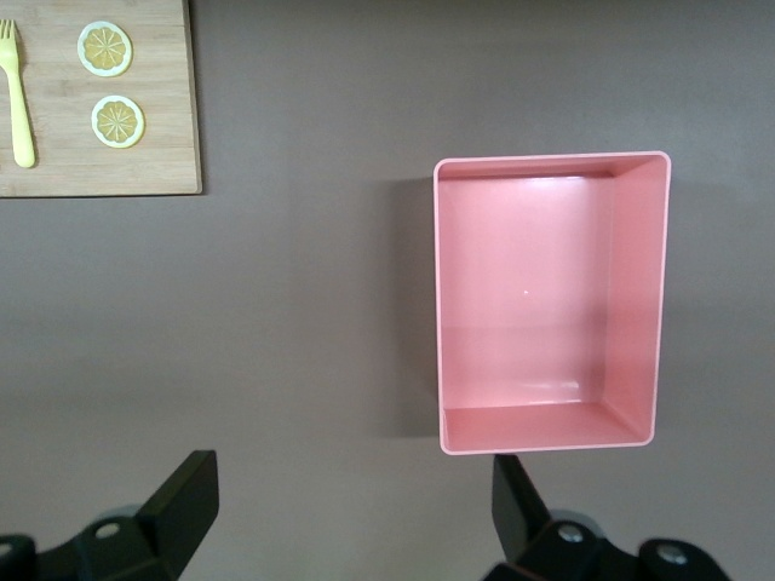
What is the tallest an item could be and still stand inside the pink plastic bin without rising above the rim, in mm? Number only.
92
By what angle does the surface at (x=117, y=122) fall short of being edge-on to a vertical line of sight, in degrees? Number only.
89
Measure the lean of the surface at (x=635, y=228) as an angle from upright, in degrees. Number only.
5
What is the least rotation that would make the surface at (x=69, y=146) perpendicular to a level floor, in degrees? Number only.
89
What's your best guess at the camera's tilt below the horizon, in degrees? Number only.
80
